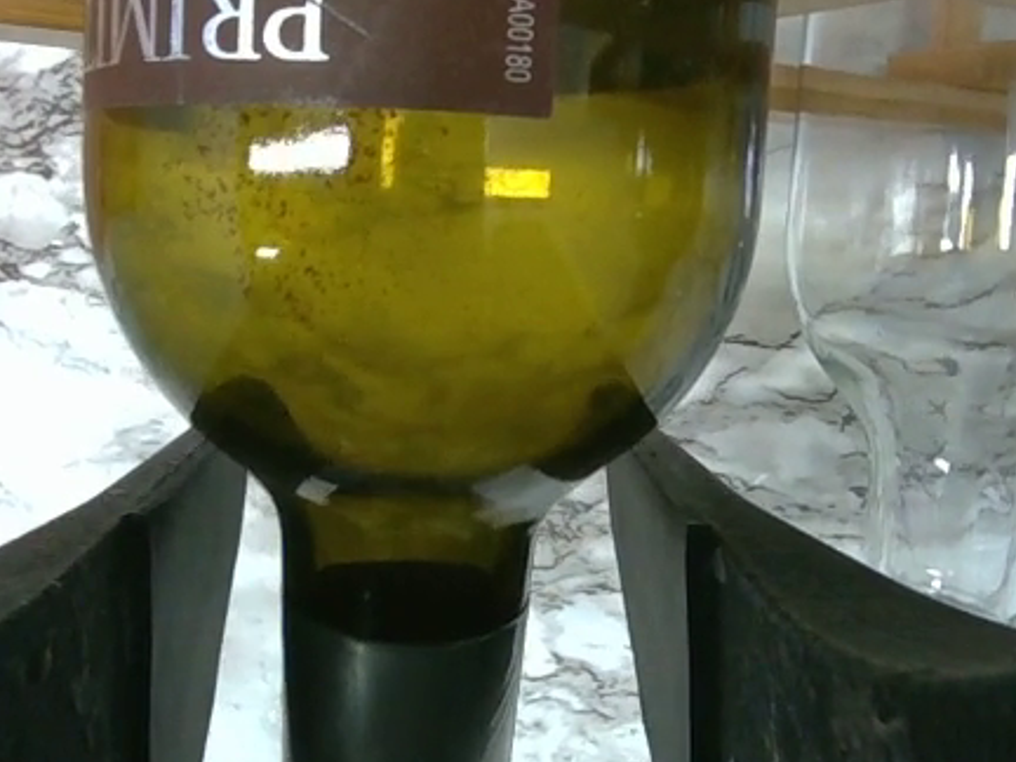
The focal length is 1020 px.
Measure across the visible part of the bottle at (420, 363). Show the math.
Actual span ≈ 5.7 cm
Opposite edges: (130, 338), (688, 386)
Span in pixels = √((688 − 130)² + (386 − 338)²) = 560 px
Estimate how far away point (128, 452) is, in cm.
30.8
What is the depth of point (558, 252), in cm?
8.7
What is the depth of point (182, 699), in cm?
11.5
